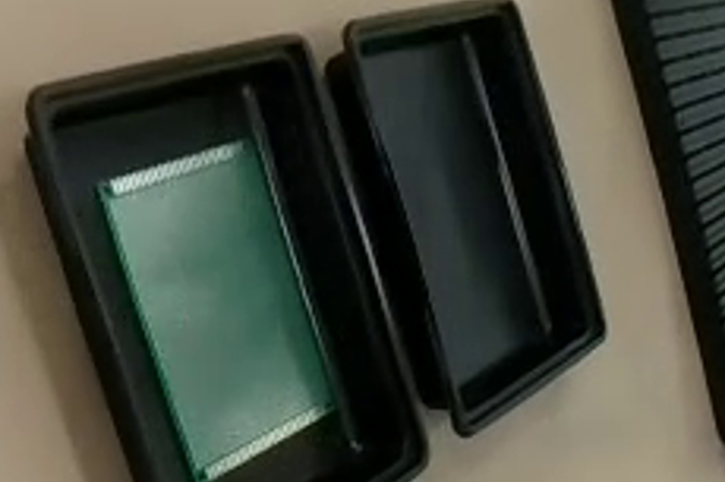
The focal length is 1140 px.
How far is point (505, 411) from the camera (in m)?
0.519
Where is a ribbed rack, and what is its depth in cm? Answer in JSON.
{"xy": [713, 114], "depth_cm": 75.5}
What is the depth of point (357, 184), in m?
0.488
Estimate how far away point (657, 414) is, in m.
0.683
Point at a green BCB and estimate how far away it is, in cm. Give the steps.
Pixel: (215, 310)
Edge pixels: (176, 160), (269, 448)
Span in the image = √((269 - 176)² + (448 - 160)²) = 303 px
Real span ≈ 11.7 cm
Depth = focal length × real span / span in the image = 1140 × 11.7 / 303 = 44.0 cm
